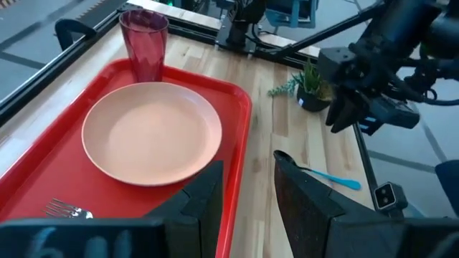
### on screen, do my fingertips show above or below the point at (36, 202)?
above

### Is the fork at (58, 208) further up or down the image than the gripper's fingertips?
down

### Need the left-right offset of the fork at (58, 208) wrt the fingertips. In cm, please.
left 27.0 centimeters

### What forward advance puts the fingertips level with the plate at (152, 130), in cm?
approximately 34.4 centimeters

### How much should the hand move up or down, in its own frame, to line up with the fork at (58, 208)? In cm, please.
down 17.3 centimeters

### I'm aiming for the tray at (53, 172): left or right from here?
left

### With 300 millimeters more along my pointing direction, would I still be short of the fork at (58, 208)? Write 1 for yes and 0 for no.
0

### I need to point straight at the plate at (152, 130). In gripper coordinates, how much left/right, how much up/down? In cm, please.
left 17.0 centimeters, then down 10.3 centimeters

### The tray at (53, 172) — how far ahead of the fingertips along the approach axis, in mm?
approximately 235 millimeters

